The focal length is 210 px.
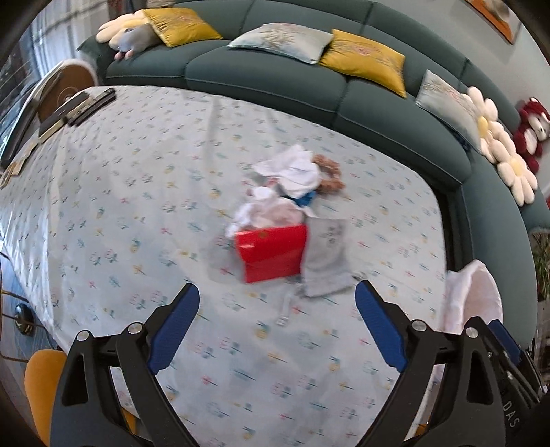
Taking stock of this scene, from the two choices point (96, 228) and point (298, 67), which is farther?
point (298, 67)

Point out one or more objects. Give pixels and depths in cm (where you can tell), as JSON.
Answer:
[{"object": "grey drawstring pouch", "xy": [325, 258], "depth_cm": 25.7}, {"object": "worktop", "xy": [120, 193], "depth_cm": 27.0}, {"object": "brown ring-shaped scrap", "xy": [330, 174]}, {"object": "red carton", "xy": [272, 253], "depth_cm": 22.8}]

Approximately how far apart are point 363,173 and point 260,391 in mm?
384

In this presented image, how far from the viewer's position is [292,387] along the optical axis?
0.187 m

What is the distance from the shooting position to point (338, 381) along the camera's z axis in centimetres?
19.4

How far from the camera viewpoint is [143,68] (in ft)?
2.327

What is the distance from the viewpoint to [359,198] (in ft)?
1.102

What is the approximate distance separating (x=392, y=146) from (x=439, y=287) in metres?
0.659

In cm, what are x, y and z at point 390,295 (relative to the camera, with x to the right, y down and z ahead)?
(16.4, 10.2, 25.9)

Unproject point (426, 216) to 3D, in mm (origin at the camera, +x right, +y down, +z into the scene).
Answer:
(303, -14, 348)

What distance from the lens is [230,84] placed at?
72.9cm

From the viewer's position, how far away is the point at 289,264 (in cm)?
24.4

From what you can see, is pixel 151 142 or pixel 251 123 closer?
pixel 151 142

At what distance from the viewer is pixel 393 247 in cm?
29.9

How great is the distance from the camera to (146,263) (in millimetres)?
230

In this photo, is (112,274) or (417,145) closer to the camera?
(112,274)

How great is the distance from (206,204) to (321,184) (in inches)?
6.75

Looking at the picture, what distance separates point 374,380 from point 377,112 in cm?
84.1
